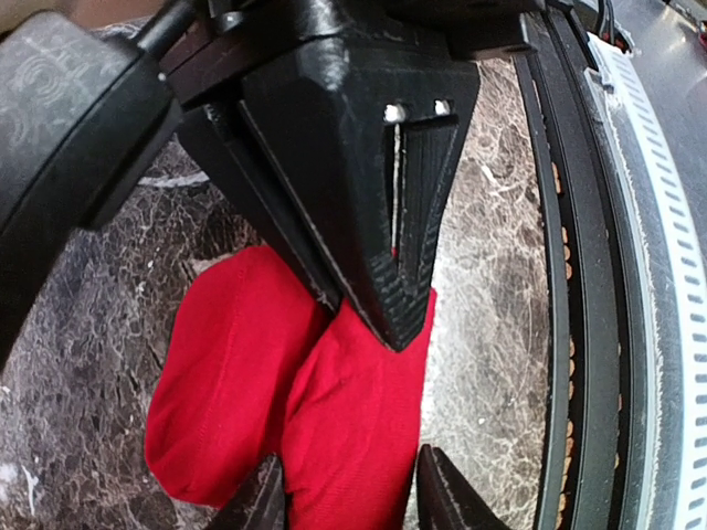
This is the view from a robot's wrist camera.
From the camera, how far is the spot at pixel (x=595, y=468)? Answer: 11.2 cm
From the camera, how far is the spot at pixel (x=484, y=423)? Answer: 11.6 cm
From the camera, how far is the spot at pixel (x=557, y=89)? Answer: 18.8 cm
